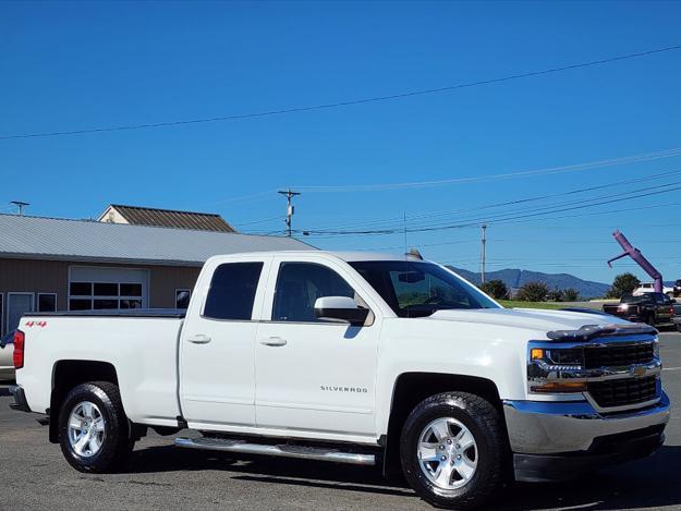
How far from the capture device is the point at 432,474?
21.8 ft

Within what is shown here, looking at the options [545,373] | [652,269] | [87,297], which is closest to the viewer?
[545,373]

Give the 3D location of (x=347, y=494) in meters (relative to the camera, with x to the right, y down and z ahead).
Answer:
(0.05, 1.95, 7.31)

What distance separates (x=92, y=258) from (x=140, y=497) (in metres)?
28.5

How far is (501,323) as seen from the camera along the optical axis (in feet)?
21.5

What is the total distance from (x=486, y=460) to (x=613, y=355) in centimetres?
124

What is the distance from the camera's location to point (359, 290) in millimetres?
7325

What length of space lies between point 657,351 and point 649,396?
1.84 feet

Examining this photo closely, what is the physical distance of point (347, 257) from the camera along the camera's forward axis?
25.3 feet

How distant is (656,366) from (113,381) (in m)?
4.93

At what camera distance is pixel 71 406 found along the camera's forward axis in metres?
8.55

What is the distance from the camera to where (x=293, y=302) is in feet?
25.1

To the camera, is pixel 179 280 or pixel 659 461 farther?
pixel 179 280

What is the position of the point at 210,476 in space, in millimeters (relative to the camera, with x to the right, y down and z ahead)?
(-1183, 2018, 8137)

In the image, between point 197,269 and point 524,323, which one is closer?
point 524,323

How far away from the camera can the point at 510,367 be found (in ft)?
20.7

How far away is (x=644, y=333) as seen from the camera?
693cm

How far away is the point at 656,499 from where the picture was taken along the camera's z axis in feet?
22.6

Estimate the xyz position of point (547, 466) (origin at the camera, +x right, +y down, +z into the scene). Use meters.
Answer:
(1.43, 1.46, 6.17)

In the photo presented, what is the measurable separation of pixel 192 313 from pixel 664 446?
5.22 m

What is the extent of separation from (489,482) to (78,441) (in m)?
4.15

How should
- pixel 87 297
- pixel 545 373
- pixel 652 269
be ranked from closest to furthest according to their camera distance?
pixel 545 373
pixel 87 297
pixel 652 269
